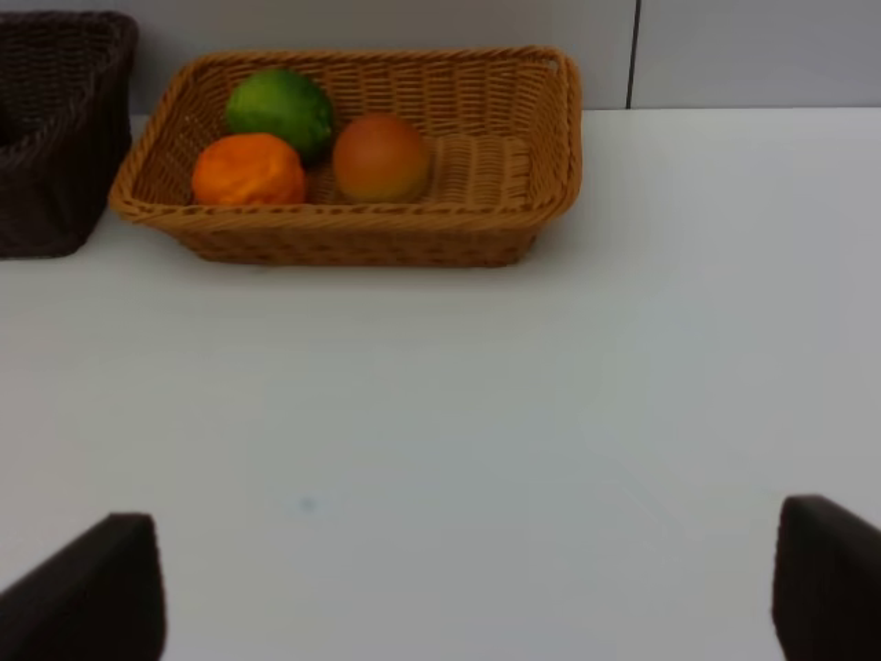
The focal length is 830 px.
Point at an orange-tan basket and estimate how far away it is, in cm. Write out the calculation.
Location: (346, 241)
Endpoints: (128, 156), (582, 156)
Size in the image = 582 − 128 = 454 px
Real size ≈ 29.3 cm
Distance from the camera = focal length × real size / size in the image = 830 × 29.3 / 454 = 53.6 cm
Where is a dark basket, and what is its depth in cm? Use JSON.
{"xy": [55, 138], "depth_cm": 52.3}
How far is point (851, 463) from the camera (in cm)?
42.5
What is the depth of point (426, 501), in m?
0.433
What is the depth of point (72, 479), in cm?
46.5
